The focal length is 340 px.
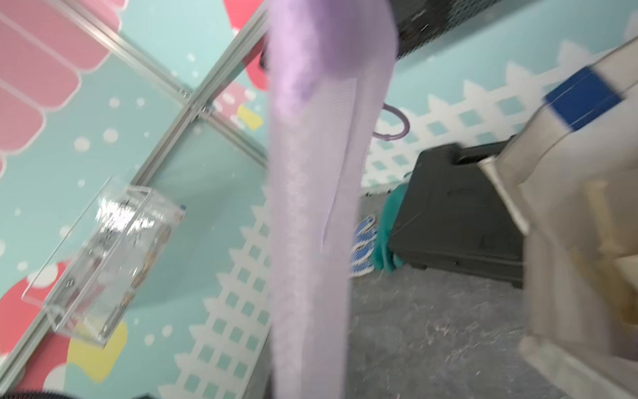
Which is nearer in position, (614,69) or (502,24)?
(614,69)

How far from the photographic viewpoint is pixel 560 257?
9.62 inches

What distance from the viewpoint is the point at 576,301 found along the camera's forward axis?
23.7 cm

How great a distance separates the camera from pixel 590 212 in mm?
290

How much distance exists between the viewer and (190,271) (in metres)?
0.81

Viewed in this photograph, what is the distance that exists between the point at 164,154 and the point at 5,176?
11.32 inches

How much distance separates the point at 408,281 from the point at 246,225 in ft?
1.53

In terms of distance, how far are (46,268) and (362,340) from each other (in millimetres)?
607

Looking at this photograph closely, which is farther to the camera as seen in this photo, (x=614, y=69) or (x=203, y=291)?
(x=203, y=291)

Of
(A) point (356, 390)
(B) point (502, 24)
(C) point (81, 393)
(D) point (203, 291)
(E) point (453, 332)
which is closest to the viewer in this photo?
(B) point (502, 24)

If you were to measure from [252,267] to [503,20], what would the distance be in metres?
0.73

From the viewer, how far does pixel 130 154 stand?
75.0cm

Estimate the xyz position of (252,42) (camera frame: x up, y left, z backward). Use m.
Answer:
(0.247, 0.113, -0.548)

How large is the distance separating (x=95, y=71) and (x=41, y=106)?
127mm

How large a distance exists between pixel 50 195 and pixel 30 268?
5.22 inches

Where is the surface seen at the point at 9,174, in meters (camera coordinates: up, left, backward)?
(0.046, 0.594, -0.623)

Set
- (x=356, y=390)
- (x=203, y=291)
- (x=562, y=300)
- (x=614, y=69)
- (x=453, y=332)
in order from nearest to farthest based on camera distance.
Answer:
(x=562, y=300)
(x=614, y=69)
(x=453, y=332)
(x=356, y=390)
(x=203, y=291)

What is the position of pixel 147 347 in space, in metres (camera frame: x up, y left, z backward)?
(-0.291, 0.369, -0.741)

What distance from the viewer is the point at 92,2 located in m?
0.69

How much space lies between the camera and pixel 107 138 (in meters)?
0.72

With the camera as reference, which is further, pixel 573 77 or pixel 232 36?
pixel 232 36

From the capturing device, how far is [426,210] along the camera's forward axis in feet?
1.81

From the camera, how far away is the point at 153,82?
78.7 cm
